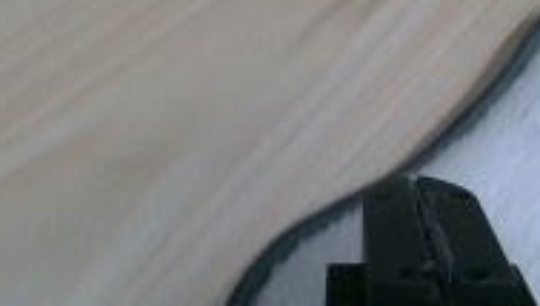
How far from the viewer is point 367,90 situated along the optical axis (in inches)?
6.20

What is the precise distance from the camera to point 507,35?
16.6 centimetres

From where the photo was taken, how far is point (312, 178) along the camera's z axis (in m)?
0.15

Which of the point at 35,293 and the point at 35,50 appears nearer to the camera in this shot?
the point at 35,293

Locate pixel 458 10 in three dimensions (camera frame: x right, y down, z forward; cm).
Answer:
(5.3, -4.0, 17.0)

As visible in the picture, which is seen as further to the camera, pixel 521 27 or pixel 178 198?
pixel 521 27

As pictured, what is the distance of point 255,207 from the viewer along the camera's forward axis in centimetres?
14.3

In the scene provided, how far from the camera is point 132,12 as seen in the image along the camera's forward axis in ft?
0.56

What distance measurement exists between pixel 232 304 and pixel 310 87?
58mm

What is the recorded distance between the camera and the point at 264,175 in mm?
147

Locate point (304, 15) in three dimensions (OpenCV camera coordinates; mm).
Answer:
(10, -37, 169)

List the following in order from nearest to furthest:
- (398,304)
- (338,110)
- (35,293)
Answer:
(398,304)
(35,293)
(338,110)

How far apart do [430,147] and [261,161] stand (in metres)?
0.04

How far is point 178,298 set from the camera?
0.13 metres

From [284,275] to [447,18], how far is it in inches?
3.45

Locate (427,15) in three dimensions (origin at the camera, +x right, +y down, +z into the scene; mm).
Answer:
(43, -38, 169)

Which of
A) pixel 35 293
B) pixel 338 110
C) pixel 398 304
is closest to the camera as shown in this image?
pixel 398 304

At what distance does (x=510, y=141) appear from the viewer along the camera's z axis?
150 mm

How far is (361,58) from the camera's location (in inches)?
6.39

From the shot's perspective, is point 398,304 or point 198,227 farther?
point 198,227

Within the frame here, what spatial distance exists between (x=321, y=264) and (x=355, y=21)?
2.95 inches
